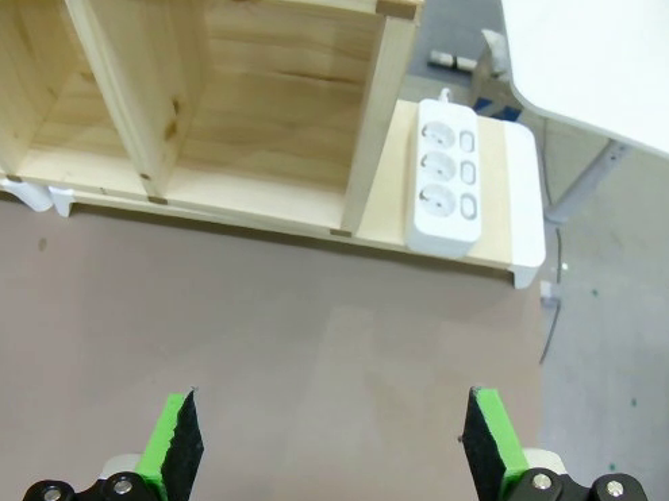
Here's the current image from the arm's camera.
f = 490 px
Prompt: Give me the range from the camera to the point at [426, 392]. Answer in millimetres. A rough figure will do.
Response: 484 mm

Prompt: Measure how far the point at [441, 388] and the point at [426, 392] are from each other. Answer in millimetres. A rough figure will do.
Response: 17 mm

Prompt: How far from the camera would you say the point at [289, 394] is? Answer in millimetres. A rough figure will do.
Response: 471 mm

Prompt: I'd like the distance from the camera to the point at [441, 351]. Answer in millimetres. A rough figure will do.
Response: 504 mm

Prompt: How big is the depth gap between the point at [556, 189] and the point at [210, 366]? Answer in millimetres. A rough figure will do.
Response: 1252 mm

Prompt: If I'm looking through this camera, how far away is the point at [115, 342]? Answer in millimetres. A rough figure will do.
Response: 473 mm

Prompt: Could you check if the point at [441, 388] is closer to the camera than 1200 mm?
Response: yes

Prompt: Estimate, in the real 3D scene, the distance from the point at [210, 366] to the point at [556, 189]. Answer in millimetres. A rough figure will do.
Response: 1619 mm

